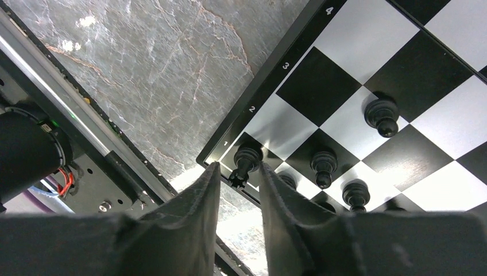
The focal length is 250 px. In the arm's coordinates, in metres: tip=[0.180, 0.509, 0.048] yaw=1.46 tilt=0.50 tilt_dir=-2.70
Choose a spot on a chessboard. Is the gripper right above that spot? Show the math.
Chessboard: at (364, 50)
Going straight down, the gripper lands at: (241, 162)
Offset right in the image ≈ 0.059 m
Offset up in the image ≈ 0.067 m
Image right, in the arm's axes = (cos(yaw), sin(yaw)) = (cos(1.46), sin(1.46)) = (0.111, 0.994)
Image up, in the arm's axes = (-sin(yaw), cos(yaw)) = (-0.994, 0.111)
Move = offset right × image right + offset up × image up = 0.059 × (0.111, 0.994) + 0.067 × (-0.994, 0.111) = (-0.060, 0.066) m
Goal = tip + move = (0.180, 0.509) + (-0.060, 0.066) = (0.120, 0.575) m
Length of the move = √((-0.060)² + 0.066²) = 0.089 m
Lined up (within 0.02 m)? 0.089 ≥ 0.02, so no
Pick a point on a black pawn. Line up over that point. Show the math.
Black pawn: at (381, 114)
Going straight down, the gripper lands at: (241, 162)
Offset right in the image ≈ 0.071 m
Offset up in the image ≈ 0.038 m
Image right, in the arm's axes = (cos(yaw), sin(yaw)) = (cos(1.46), sin(1.46)) = (0.111, 0.994)
Image up, in the arm's axes = (-sin(yaw), cos(yaw)) = (-0.994, 0.111)
Move = offset right × image right + offset up × image up = 0.071 × (0.111, 0.994) + 0.038 × (-0.994, 0.111) = (-0.030, 0.075) m
Goal = tip + move = (0.180, 0.509) + (-0.030, 0.075) = (0.150, 0.584) m
Length of the move = √((-0.030)² + 0.075²) = 0.081 m
Already lined up (within 0.02 m)? 0.081 ≥ 0.02, so no
